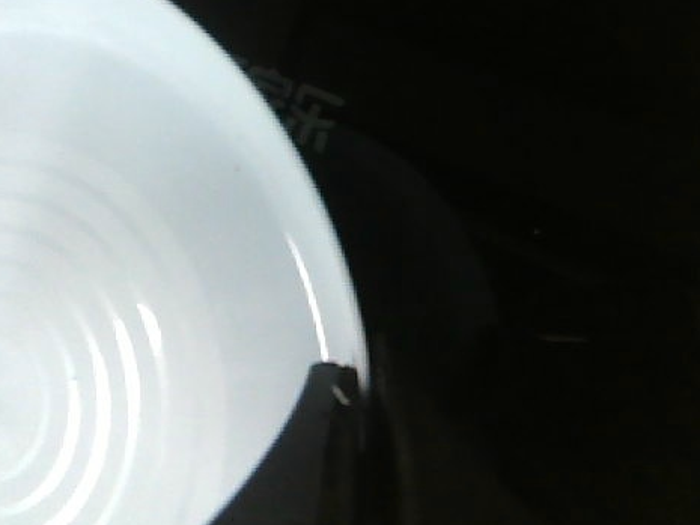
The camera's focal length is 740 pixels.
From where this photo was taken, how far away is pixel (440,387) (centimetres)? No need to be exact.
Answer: 17 cm
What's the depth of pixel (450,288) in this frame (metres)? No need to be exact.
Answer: 0.17 m
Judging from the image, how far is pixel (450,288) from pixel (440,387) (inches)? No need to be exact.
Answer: 1 in
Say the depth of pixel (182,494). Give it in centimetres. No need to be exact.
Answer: 14 cm
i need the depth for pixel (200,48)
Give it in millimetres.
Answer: 122 mm
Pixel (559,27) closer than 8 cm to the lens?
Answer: no
